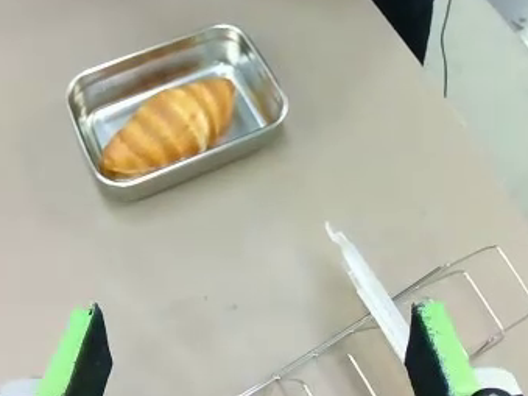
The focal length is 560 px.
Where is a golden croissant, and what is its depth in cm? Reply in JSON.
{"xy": [183, 120], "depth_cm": 51.0}
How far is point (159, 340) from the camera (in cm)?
45.6
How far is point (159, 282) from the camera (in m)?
0.480
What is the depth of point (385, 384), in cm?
44.0
